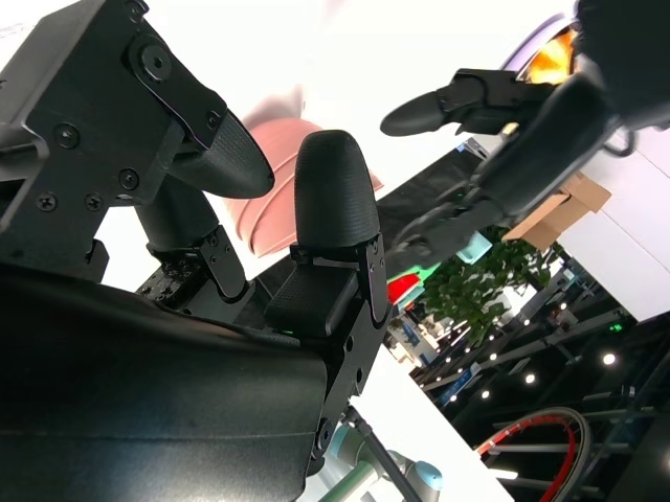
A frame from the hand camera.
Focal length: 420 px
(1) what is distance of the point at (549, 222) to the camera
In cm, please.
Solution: It's roughly 209.6 cm from the lens.
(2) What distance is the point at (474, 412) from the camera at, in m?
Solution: Approximately 5.445 m.
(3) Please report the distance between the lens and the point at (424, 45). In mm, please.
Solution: 429 mm.
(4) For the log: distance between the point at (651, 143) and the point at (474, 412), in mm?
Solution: 4462 mm
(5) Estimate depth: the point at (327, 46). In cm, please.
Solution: It's roughly 32.1 cm from the lens.
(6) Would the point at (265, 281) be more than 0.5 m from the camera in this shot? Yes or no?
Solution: Yes
